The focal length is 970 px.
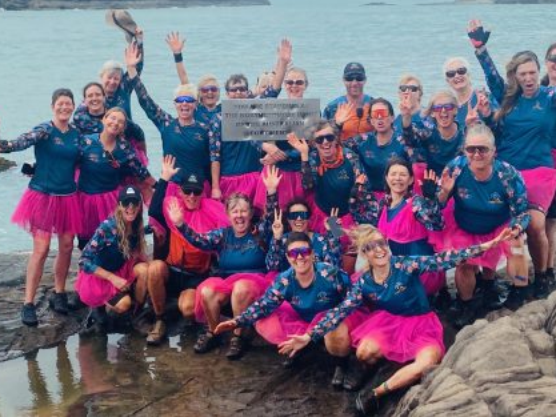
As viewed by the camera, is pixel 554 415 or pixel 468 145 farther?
pixel 468 145

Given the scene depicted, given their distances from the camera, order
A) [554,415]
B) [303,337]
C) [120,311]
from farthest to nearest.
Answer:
1. [120,311]
2. [303,337]
3. [554,415]

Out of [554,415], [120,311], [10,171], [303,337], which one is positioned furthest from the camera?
[10,171]

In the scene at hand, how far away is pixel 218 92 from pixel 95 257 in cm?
230

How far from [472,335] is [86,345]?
406 centimetres

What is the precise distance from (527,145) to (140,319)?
422 cm

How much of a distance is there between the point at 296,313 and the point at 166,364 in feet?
4.54

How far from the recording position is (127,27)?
11.3 metres

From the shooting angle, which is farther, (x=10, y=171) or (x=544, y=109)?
(x=10, y=171)

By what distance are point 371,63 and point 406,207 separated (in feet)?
167

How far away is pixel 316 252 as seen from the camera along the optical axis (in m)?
8.86

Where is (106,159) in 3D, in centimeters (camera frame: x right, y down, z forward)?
(-176, -51, 987)

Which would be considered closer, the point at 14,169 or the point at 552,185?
the point at 552,185

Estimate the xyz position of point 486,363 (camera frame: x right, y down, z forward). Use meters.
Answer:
(1.50, 1.11, 7.04)

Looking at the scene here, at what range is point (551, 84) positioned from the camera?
31.6ft

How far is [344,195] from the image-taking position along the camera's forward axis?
9.44m

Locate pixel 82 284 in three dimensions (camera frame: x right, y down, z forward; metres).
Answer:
(-1.98, 0.77, 9.74)

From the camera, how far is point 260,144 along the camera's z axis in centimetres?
1010

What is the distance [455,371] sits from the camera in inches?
284

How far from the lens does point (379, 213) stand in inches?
366

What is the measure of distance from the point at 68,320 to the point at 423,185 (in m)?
4.06

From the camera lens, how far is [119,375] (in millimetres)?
8952

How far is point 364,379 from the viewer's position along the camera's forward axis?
27.0ft
